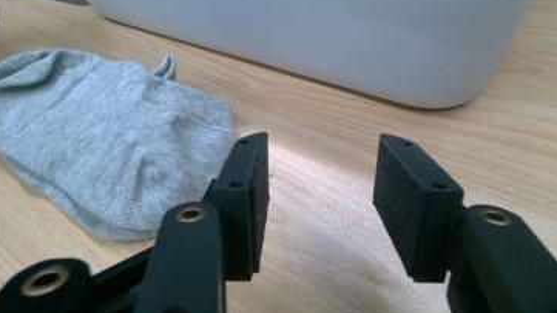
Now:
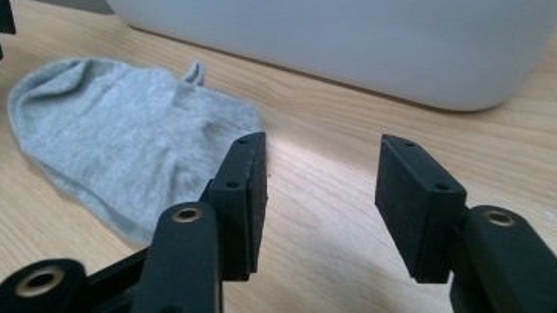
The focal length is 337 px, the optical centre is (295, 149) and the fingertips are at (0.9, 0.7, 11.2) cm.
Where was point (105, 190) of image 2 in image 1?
[71, 184]
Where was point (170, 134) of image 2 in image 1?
[139, 128]
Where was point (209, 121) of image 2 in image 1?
[177, 115]
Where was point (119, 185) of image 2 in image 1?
[85, 179]
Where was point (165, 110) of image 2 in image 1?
[135, 103]
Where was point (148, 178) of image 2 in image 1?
[115, 172]
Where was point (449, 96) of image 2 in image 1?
[420, 94]
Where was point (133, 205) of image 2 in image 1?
[98, 199]
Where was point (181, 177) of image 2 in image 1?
[148, 171]
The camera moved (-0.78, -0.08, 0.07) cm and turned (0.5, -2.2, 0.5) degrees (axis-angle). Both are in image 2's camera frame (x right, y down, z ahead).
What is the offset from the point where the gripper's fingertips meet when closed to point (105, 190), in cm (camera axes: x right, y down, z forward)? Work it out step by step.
In image 1: (71, 184)
Lens distortion: small
Without the rotation = (71, 184) rotated by (-0.5, 2.2, -0.5) degrees = (89, 188)
Disparity in x = 89 - 105 = -16 px
Pixels from centre = 89 - 295 = -206 px
Depth = (focal length × move right - pixels from centre × move ahead) / disparity = (337 × (-0.78) - (-206) × 0.07) / (-16) = (-262.86 - (-14.42)) / (-16) = -248.44 / (-16) = 15.5 cm
Right of the camera = (x - centre x) × depth / focal length = (105 - 295) × 15.5 / 337 = -8.7 cm
Down from the camera = (y - centre y) × depth / focal length = (190 - 149) × 15.5 / 337 = 1.9 cm
From the fingertips = (right, down, depth) - fingertips = (-8.7, 1.9, 15.5) - (0.9, 0.7, 11.2) = (-9.6, 1.2, 4.3) cm
Would the fingertips close on that exact spot? no
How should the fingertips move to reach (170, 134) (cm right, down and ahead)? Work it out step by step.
In image 1: (139, 128)
Lens distortion: small
Without the rotation = (139, 128) rotated by (-0.5, 2.2, -0.5) degrees = (154, 133)
Disparity in x = 154 - 170 = -16 px
Pixels from centre = 154 - 295 = -141 px
Depth = (focal length × move right - pixels from centre × move ahead) / disparity = (337 × (-0.78) - (-141) × 0.07) / (-16) = (-262.86 - (-9.87)) / (-16) = -252.99 / (-16) = 15.8 cm
Right of the camera = (x - centre x) × depth / focal length = (170 - 295) × 15.8 / 337 = -5.9 cm
Down from the camera = (y - centre y) × depth / focal length = (134 - 149) × 15.8 / 337 = -0.7 cm
From the fingertips = (right, down, depth) - fingertips = (-5.9, -0.7, 15.8) - (0.9, 0.7, 11.2) = (-6.8, -1.4, 4.6) cm
Would the fingertips close on that exact spot? no
